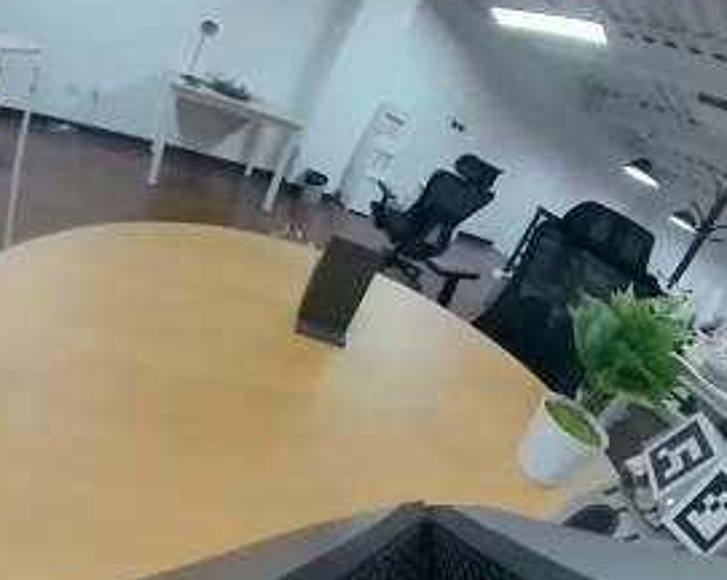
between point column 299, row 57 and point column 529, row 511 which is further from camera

point column 299, row 57

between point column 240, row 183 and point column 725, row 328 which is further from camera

point column 240, row 183

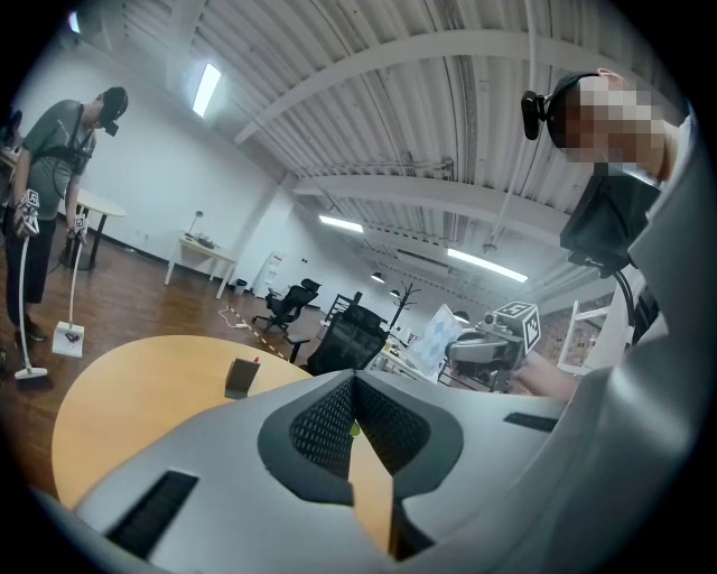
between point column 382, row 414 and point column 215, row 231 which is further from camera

point column 215, row 231

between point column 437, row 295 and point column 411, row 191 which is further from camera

point column 437, row 295

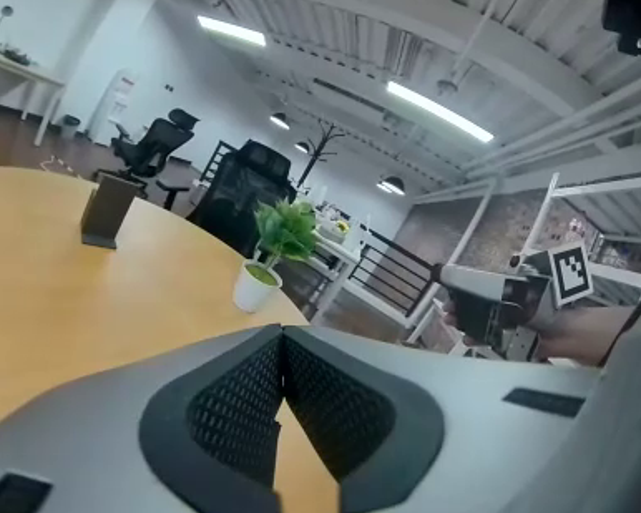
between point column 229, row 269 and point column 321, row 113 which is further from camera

point column 321, row 113

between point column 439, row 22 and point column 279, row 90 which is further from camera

point column 279, row 90

